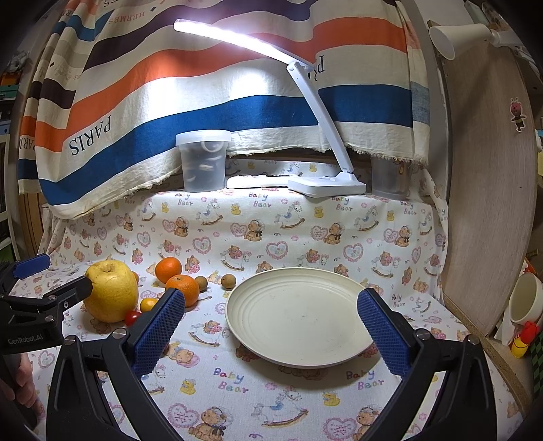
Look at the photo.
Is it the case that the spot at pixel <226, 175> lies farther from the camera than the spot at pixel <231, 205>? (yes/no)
yes

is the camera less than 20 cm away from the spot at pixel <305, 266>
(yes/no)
no

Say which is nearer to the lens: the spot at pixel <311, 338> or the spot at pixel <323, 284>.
the spot at pixel <311, 338>

